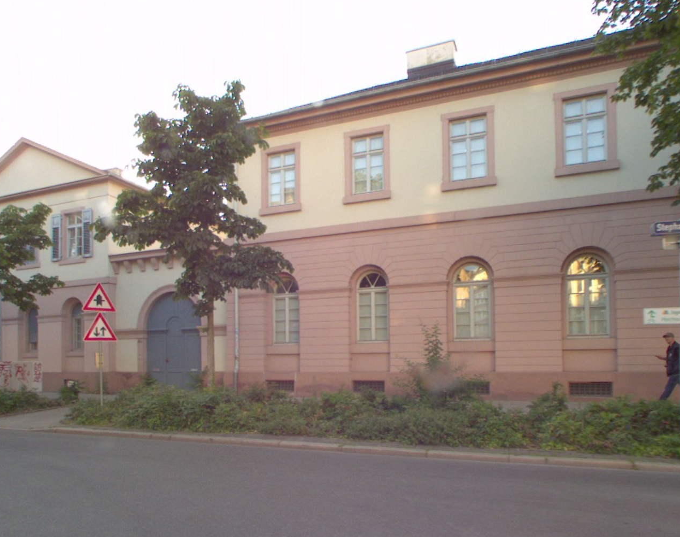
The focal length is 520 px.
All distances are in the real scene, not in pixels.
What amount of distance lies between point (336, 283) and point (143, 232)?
726 cm

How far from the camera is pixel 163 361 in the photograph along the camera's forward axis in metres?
19.6

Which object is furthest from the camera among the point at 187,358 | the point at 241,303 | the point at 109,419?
the point at 187,358

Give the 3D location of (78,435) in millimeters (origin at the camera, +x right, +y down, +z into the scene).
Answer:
(-5969, 3727, 11054)

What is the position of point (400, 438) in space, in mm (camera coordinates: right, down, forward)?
(1082, 3033, 9097)

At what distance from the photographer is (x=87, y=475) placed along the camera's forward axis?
650 cm

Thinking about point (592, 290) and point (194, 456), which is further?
point (592, 290)

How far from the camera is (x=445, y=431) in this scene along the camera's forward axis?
8.88 metres

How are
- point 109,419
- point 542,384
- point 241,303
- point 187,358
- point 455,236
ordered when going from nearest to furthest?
point 109,419 → point 542,384 → point 455,236 → point 241,303 → point 187,358

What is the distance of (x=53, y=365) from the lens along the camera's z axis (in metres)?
20.7

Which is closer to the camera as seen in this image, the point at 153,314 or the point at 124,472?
the point at 124,472

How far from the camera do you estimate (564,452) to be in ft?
26.6

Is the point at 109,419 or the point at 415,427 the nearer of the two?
the point at 415,427

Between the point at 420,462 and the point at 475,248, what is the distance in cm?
894

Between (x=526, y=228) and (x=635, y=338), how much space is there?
4.02 metres

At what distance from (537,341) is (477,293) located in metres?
2.23

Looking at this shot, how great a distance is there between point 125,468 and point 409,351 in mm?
10157

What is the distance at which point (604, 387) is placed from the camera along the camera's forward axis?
13.9 m

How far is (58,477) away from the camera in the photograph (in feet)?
20.9

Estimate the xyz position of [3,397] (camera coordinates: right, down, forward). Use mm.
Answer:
(-10183, 3791, 14662)

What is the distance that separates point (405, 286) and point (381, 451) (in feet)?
26.0

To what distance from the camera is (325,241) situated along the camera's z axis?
56.7 ft

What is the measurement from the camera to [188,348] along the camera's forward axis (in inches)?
760
